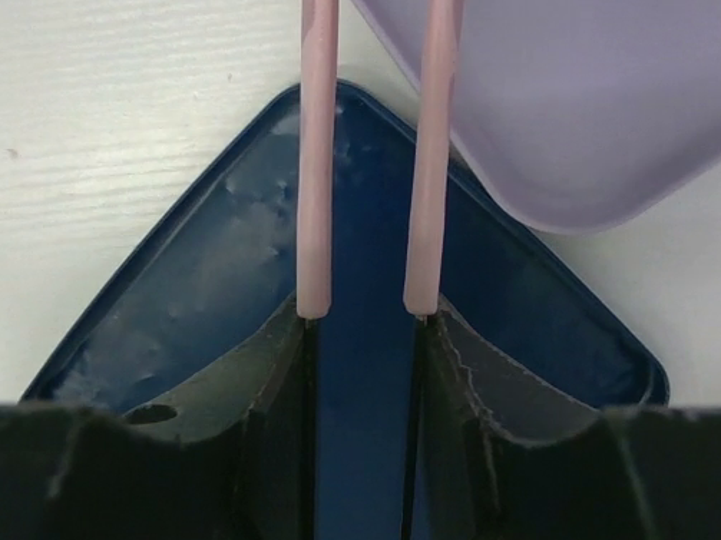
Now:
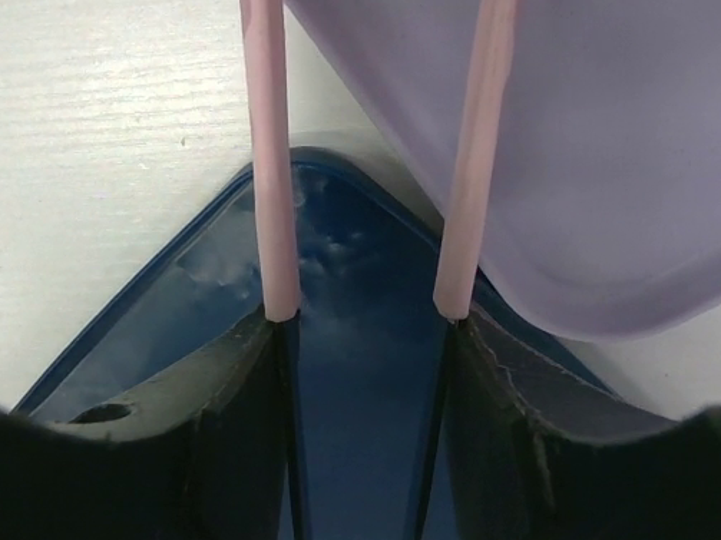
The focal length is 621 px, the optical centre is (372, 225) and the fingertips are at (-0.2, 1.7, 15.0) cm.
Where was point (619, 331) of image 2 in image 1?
[586, 225]
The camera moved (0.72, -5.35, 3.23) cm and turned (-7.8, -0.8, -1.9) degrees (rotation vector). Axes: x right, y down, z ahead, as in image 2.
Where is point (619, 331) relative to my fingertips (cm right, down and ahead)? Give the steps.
Match in image 1: (586, 225)
Lens distortion: small
Without the rotation = (586, 225) rotated by (7.8, 0.8, 1.9) degrees = (599, 147)
Disparity in y = 147 - 331 = -184 px
Pixels from centre = 147 - 225 = -78 px
Depth = (focal length × move down - pixels from centre × move ahead) / disparity = (621 × (-5.35) - (-78) × 3.23) / (-184) = (-3322.35 - (-251.94)) / (-184) = -3070.41 / (-184) = 16.7 cm
Right of the camera = (x - centre x) × depth / focal length = (619 - 372) × 16.7 / 621 = 6.6 cm
Down from the camera = (y - centre y) × depth / focal length = (331 - 225) × 16.7 / 621 = 2.9 cm
From the fingertips = (right, down, depth) - fingertips = (6.6, 2.9, 16.7) - (-0.2, 1.7, 15.0) = (6.8, 1.2, 1.7) cm
Between the fingers? no
